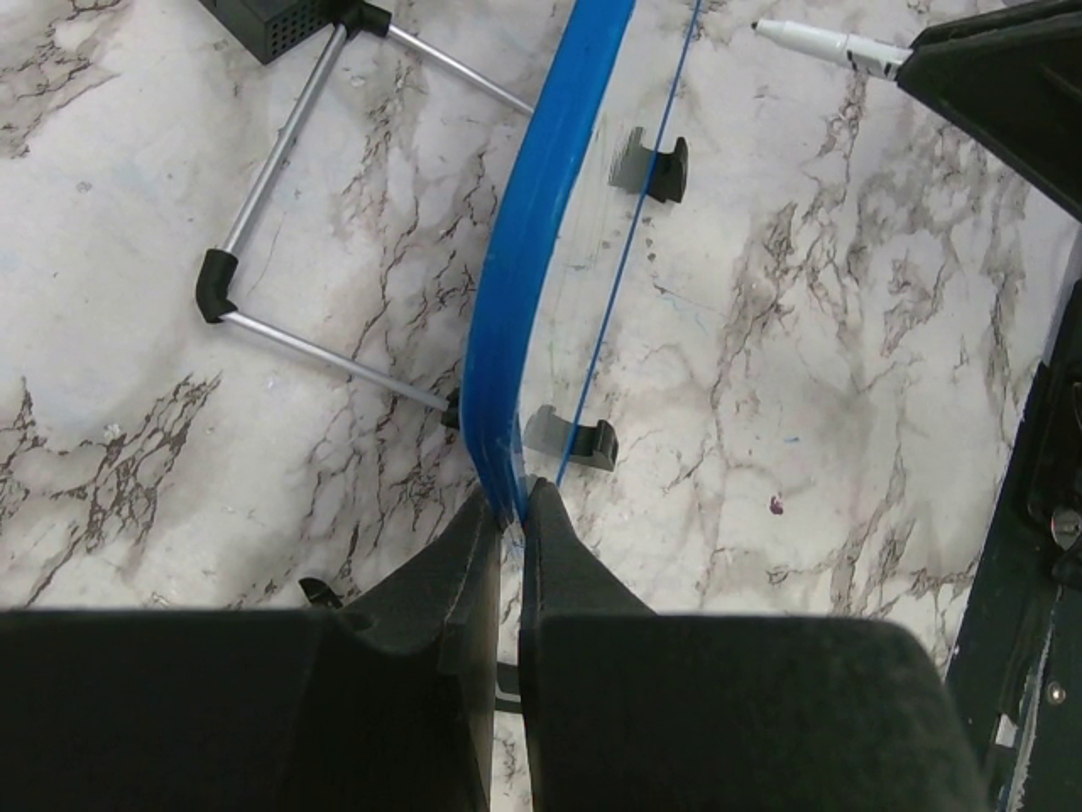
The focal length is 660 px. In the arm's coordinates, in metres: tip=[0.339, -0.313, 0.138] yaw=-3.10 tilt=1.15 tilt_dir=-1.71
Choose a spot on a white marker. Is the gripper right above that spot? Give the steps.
White marker: at (854, 51)
Where the gripper would land: (415, 530)
Error right in the picture ≈ 0.111 m
Error up in the picture ≈ 0.149 m
Picture right, in the arm's axes = (cos(yaw), sin(yaw)) = (cos(-3.10), sin(-3.10)) = (-0.999, -0.042)
Picture up, in the arm's axes = (-sin(yaw), cos(yaw)) = (0.042, -0.999)
Move = error right · picture right + error up · picture up = 0.111 · (-0.999, -0.042) + 0.149 · (0.042, -0.999) = (-0.105, -0.154) m
Target = tip + move = (0.339, -0.313) + (-0.105, -0.154) = (0.234, -0.467) m
Distance to move = √((-0.105)² + (-0.154)²) = 0.186 m
Lined up (within 0.02 m)? 0.186 ≥ 0.02, so no
